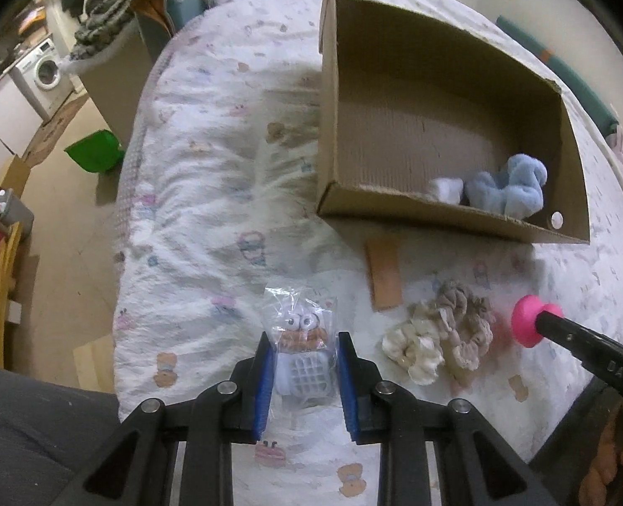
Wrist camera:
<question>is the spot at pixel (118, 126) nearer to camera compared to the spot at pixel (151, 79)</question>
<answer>No.</answer>
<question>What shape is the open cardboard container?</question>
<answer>A rectangular box</answer>
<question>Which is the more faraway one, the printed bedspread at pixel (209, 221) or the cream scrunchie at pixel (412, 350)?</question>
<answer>The printed bedspread.</answer>
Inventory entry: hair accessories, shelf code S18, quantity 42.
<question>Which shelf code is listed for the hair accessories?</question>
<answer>The hair accessories are listed under shelf code S18.</answer>
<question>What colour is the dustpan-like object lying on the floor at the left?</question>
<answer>It is bright green.</answer>
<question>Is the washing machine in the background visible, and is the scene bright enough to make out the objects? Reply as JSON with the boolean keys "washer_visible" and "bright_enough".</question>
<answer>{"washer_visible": true, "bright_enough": true}</answer>
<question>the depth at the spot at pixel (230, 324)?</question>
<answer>6.9 in.</answer>
